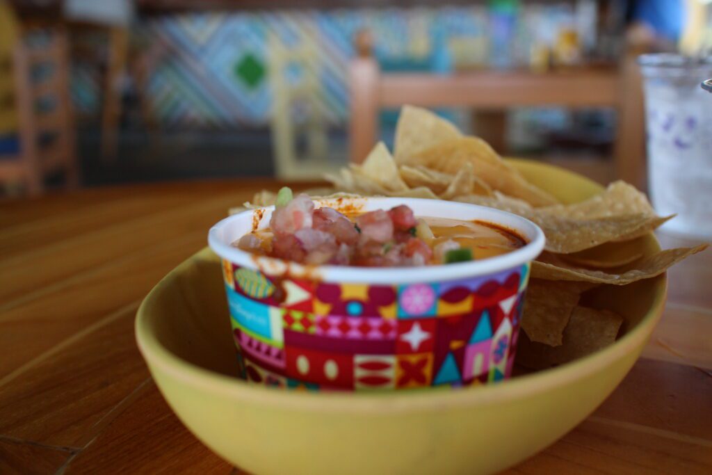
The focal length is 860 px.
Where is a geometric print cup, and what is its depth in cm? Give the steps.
Pixel: (376, 308)
Opposite edges: (231, 311), (521, 308)
Apparent size = √((521 − 231)² + (311 − 308)²) = 290 px
True size ≈ 9.2 cm
Depth = focal length × true size ÷ apparent size = 860 × 9.2 ÷ 290 = 27.3 cm
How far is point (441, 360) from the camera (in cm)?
27.3
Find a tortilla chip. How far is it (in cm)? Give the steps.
Pixel: (574, 227)
Opposite edges: (457, 199), (656, 227)
Apparent size = √((656 − 457)² + (227 − 199)²) = 201 px
True size ≈ 8.9 cm
Depth = focal length × true size ÷ apparent size = 860 × 8.9 ÷ 201 = 38.1 cm
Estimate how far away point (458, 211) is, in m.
0.342
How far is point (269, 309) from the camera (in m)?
0.278
